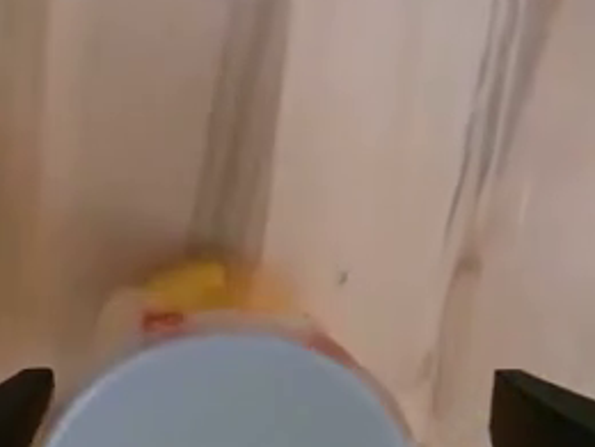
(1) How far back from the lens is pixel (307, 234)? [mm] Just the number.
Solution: 146
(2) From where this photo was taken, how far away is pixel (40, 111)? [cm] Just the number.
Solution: 13.5
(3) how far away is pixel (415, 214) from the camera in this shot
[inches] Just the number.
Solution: 5.9
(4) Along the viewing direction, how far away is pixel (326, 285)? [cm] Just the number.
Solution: 14.8
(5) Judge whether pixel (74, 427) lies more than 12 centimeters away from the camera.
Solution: no
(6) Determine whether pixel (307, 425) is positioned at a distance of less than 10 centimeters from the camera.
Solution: yes
